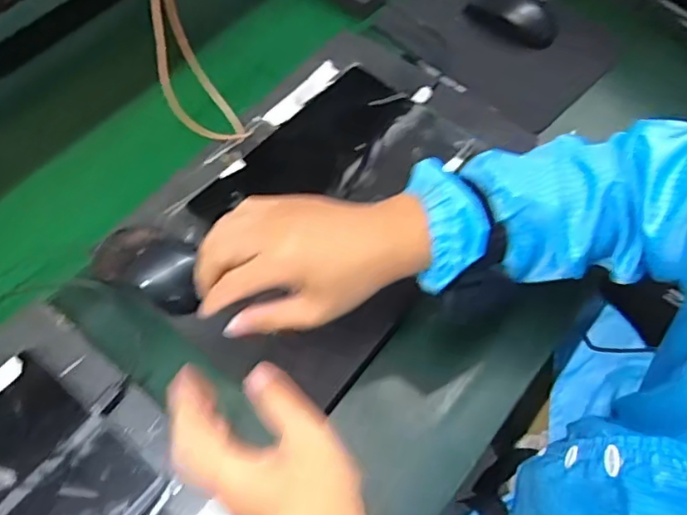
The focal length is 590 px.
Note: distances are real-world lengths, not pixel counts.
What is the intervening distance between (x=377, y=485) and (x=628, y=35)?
586 mm

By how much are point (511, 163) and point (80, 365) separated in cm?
38.6

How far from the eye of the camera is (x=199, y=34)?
0.875 m

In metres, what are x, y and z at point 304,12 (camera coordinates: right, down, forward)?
(-0.050, -0.309, 0.743)

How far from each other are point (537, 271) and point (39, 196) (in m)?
0.580

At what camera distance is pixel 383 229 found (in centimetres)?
41.3

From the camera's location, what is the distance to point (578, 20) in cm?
71.2

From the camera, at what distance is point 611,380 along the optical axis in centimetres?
64.9

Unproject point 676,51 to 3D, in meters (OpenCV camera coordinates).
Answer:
(0.385, -0.238, 0.679)

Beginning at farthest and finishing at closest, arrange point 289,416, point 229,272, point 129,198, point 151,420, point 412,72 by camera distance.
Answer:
point 129,198 > point 412,72 > point 151,420 > point 229,272 > point 289,416

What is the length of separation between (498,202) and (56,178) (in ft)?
1.827

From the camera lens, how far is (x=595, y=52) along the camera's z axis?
693 mm

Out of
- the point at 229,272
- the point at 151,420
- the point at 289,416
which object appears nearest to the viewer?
the point at 289,416

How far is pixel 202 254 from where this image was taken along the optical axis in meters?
0.434

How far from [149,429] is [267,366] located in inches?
5.58

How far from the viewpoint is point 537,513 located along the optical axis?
1.522 feet

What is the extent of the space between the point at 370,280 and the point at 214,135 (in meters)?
0.267

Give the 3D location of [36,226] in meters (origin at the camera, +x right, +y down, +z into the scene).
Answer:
(-0.364, -0.037, 0.697)

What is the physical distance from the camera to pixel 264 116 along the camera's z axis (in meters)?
0.622

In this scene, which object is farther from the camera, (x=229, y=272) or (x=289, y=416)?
(x=229, y=272)

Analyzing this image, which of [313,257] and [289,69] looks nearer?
[313,257]

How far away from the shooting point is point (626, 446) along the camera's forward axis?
0.359 metres
